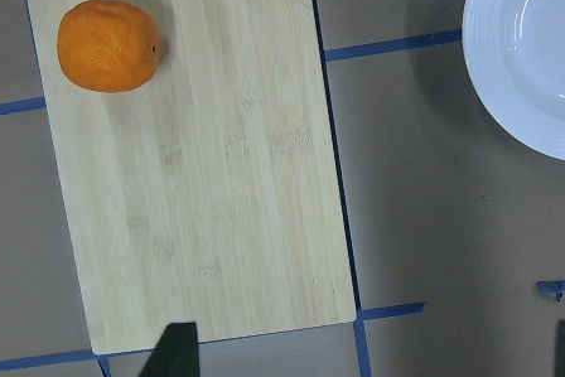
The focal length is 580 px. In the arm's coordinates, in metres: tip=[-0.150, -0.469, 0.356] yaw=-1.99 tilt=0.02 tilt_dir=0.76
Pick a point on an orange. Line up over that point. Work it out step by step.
Orange: pixel (109, 39)
Spot straight below the gripper: (347, 151)
Error right in the picture ≈ -0.181 m
Error up in the picture ≈ 0.096 m
Picture right, in the arm's axes = (cos(yaw), sin(yaw)) = (cos(-1.99), sin(-1.99)) = (-0.407, -0.913)
Picture up, in the arm's axes = (-sin(yaw), cos(yaw)) = (0.913, -0.407)
Move = error right · picture right + error up · picture up = -0.181 · (-0.407, -0.913) + 0.096 · (0.913, -0.407) = (0.161, 0.126) m
Target = tip + move = (-0.150, -0.469) + (0.161, 0.126) = (0.011, -0.343) m
Length of the move = √(0.161² + 0.126²) = 0.204 m
Lined up before moving (within 0.02 m)? 0.204 ≥ 0.02, so no
